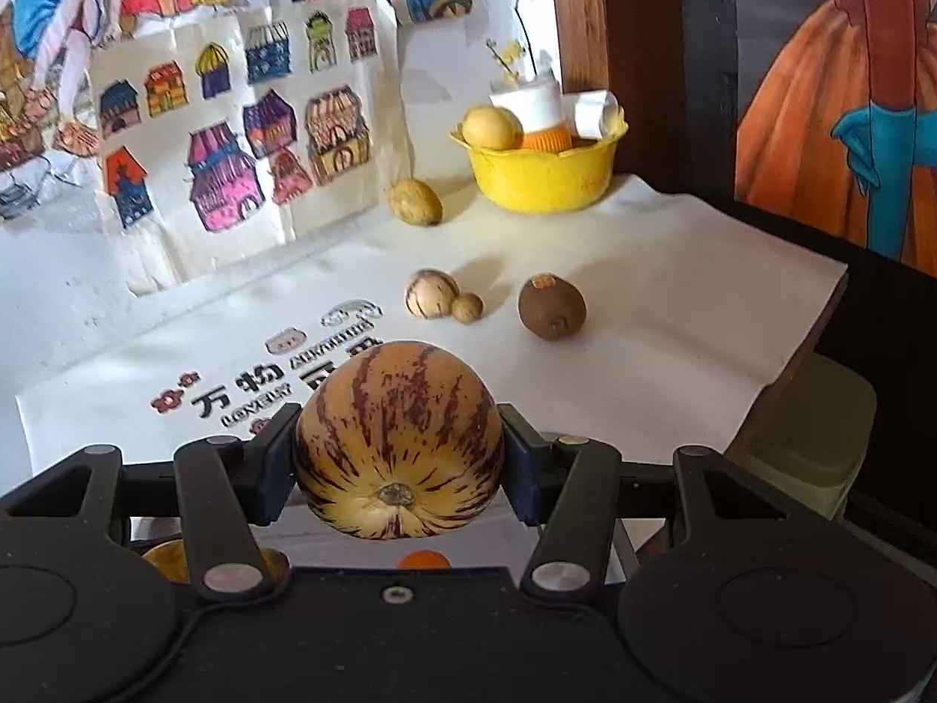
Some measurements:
(1) How much jaw opening does the small brown fruit at (551, 308) require (centimetres)?
Solution: 6.0
(2) Could you tell me whether the yellow purple-striped melon at (398, 450) would fit into a gap 2cm wide? Yes or no?
Solution: no
(3) Please compare the yellow bowl at (518, 179) and the yellow purple-striped melon at (398, 450) and say which is nearer to the camera.
Solution: yellow purple-striped melon
